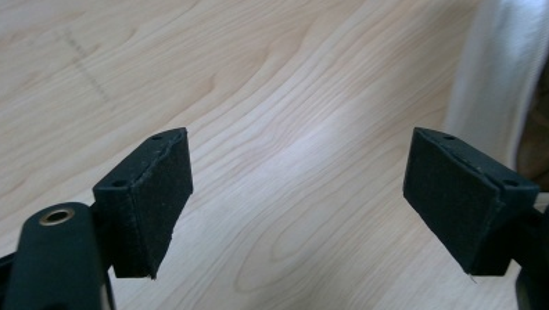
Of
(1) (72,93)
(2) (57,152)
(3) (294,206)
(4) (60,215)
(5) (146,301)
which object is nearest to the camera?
(4) (60,215)

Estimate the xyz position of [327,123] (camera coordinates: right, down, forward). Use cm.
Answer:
(3.5, -2.0, 19.5)

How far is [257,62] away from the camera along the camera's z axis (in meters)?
0.230

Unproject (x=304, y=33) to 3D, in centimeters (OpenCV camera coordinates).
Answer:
(2.5, -10.1, 25.0)

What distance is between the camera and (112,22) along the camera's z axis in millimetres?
265

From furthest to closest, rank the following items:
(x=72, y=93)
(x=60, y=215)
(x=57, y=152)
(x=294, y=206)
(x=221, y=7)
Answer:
(x=221, y=7) > (x=72, y=93) > (x=57, y=152) > (x=294, y=206) > (x=60, y=215)

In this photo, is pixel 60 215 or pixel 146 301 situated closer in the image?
pixel 60 215

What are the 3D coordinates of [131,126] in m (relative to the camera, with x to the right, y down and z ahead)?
(-0.094, -0.019, 0.197)

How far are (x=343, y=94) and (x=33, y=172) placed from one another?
0.656 ft

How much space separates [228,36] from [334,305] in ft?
0.696

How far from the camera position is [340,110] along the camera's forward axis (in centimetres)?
20.2

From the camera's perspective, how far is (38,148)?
18.9cm

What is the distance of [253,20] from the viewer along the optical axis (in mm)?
262

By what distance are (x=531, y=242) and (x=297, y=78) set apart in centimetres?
17.6

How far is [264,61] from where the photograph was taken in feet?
0.759

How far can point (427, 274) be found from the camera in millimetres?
142

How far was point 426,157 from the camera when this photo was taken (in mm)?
93

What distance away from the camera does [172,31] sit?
0.256 m

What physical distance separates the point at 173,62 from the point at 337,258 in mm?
184

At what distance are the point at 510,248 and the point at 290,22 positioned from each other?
23.6cm

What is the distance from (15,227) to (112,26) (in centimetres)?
18.1

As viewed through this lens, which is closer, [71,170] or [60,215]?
[60,215]
